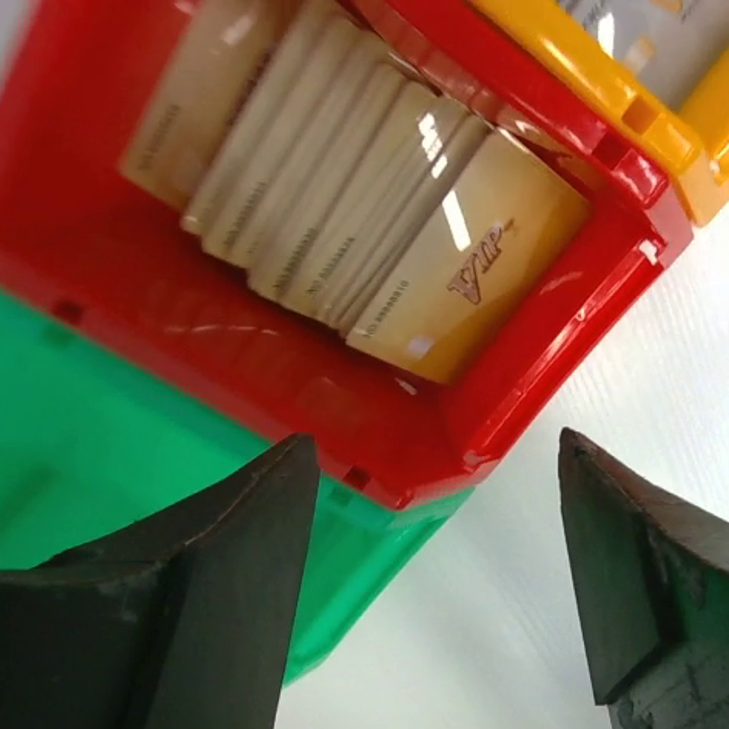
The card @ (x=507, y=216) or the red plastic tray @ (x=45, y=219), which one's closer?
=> Going with the red plastic tray.
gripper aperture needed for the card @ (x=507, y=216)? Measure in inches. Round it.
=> It's about 2 inches across.
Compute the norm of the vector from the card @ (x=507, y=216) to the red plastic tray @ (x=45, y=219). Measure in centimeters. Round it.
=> 14 centimeters
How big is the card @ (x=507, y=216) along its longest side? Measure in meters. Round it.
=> It's 0.09 meters long.
